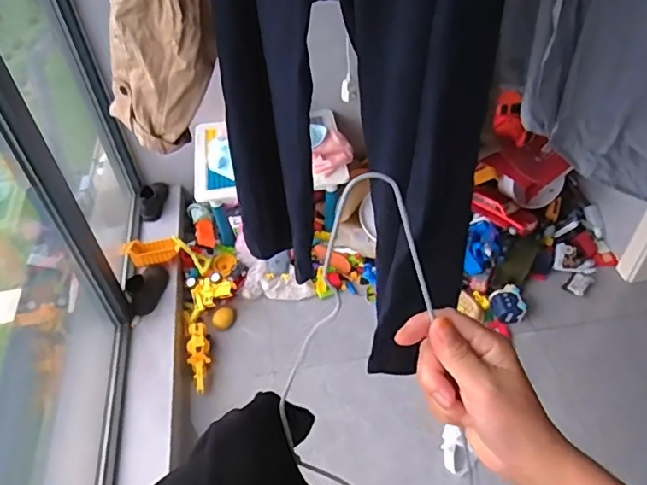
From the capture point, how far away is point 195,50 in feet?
2.382

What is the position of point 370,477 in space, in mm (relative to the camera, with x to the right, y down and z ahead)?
(126, 632, 1466)

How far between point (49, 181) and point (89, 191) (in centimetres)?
79.8

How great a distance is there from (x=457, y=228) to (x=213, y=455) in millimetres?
441

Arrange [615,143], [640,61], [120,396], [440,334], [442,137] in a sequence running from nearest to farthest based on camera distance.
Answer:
[440,334] → [442,137] → [640,61] → [615,143] → [120,396]

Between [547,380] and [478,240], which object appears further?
[478,240]

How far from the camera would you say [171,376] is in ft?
5.107

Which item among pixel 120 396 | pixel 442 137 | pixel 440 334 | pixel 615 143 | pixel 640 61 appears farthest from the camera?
pixel 120 396

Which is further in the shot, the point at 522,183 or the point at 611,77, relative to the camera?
the point at 522,183

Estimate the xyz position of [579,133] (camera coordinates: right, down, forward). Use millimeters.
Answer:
(535, -227, 1139)

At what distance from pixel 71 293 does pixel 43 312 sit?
10.1 centimetres

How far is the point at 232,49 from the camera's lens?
728mm

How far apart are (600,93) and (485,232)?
80.7cm

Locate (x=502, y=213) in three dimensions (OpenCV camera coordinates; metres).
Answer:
(0.588, -0.094, 1.798)

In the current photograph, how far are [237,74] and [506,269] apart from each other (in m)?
1.303

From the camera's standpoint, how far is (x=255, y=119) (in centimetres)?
80.0

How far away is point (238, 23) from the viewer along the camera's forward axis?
0.701 meters

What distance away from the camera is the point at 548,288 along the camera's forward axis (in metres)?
1.794

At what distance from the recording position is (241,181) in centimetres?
90.8

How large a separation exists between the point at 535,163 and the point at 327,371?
939 millimetres

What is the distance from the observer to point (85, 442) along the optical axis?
4.853ft

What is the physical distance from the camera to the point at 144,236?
1978 mm

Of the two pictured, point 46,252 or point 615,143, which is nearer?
point 615,143
